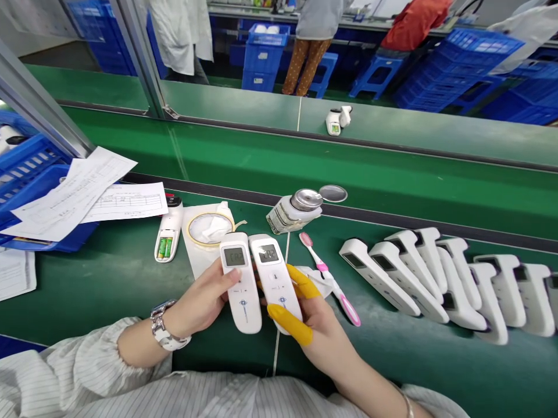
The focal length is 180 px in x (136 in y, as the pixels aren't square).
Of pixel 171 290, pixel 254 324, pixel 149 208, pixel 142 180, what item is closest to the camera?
pixel 254 324

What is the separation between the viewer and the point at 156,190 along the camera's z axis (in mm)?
296

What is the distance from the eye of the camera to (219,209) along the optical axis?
0.345 metres

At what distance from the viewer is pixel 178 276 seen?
0.853 ft

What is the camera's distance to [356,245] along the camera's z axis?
352 millimetres

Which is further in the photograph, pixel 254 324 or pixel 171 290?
pixel 171 290

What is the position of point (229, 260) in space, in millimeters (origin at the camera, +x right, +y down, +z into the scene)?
(-61, 85, 219)

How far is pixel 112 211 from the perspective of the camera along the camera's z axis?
238mm

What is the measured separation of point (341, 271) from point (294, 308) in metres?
0.159

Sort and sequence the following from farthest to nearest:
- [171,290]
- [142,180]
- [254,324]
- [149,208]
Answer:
[142,180] > [149,208] > [171,290] > [254,324]

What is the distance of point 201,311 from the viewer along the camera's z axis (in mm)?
173

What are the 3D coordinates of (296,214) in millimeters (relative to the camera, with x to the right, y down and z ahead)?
(23, 11, 277)

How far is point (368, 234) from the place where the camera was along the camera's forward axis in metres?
0.412

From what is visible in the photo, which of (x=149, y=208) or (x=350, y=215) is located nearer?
(x=149, y=208)

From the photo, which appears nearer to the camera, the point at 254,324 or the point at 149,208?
the point at 254,324

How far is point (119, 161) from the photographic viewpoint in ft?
0.894

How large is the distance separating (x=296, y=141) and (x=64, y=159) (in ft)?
1.915

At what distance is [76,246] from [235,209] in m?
0.293

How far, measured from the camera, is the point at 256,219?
0.359m

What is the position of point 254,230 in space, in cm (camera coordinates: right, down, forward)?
(-4.7, 5.4, 34.5)

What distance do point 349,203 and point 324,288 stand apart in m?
0.250

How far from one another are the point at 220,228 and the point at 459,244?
16.72 inches

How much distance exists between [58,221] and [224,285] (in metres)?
0.288
